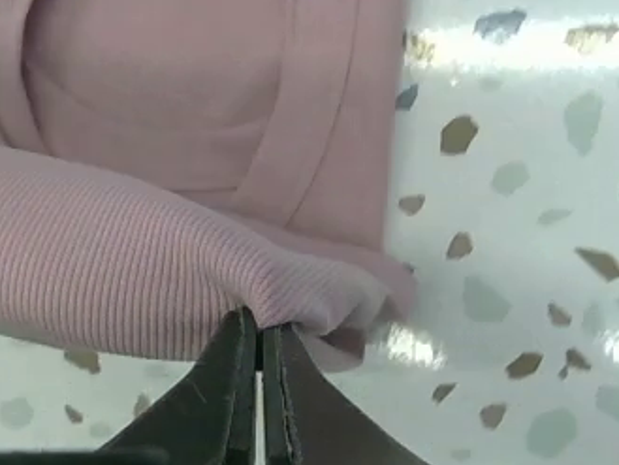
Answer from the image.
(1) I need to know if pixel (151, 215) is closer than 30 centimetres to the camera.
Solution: Yes
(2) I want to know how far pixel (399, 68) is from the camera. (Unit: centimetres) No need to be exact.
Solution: About 29 centimetres.
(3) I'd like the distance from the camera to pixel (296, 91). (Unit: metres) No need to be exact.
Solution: I'd estimate 0.28 metres.
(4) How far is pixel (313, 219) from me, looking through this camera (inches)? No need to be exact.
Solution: It's about 12 inches away.
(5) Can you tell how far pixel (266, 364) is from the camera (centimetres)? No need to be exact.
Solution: Estimated at 11 centimetres.
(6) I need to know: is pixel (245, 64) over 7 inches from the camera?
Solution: Yes
